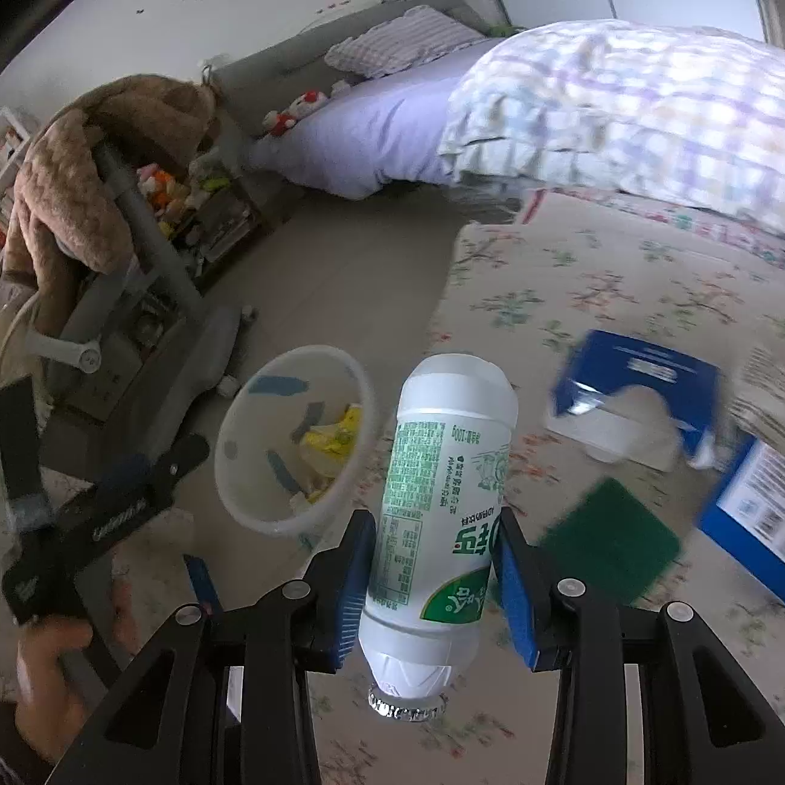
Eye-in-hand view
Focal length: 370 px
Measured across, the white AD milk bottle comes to 0.032 metres.
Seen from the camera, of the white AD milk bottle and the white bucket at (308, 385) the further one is the white bucket.
